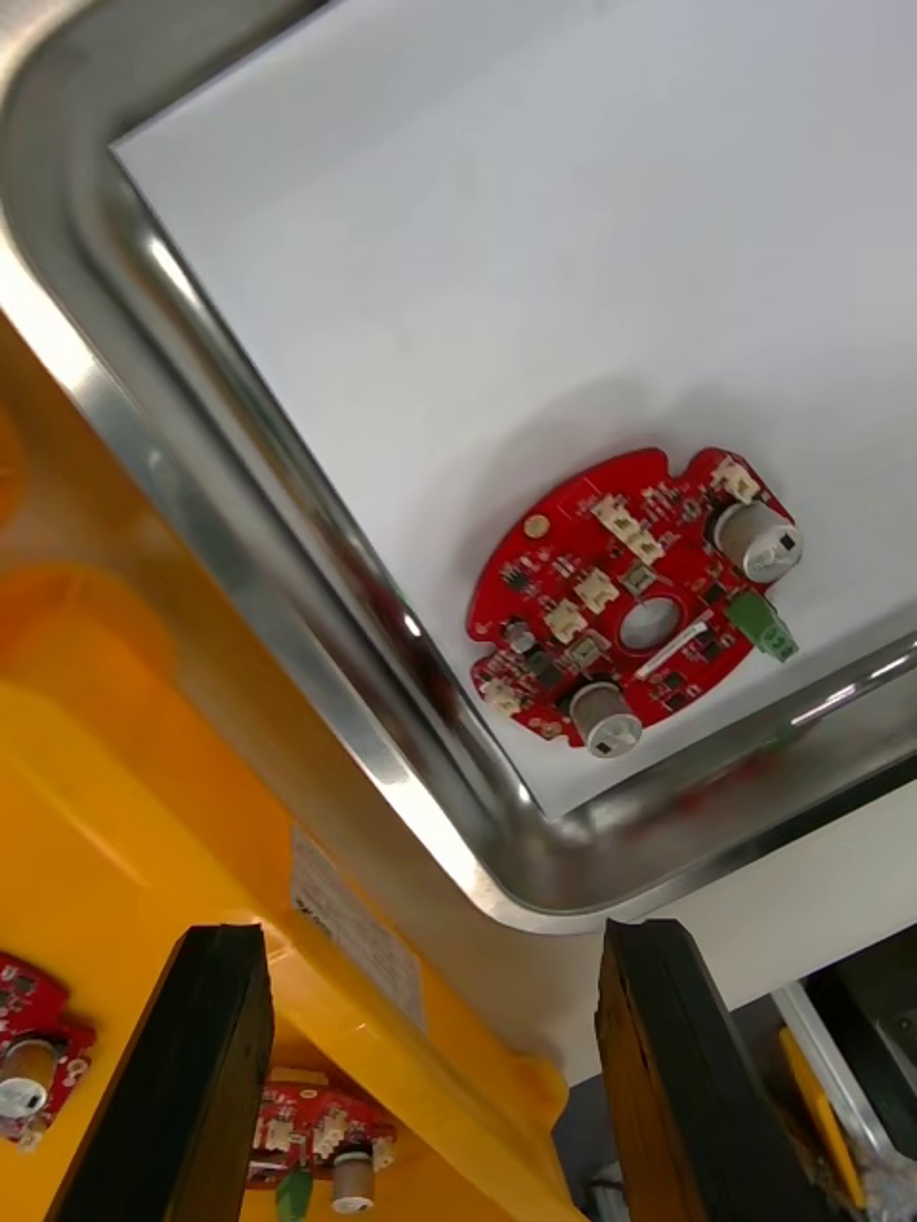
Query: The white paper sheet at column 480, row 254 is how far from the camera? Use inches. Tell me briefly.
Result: Approximately 6.6 in.
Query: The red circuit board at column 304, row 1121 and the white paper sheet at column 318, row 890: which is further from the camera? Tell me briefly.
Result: I think the red circuit board.
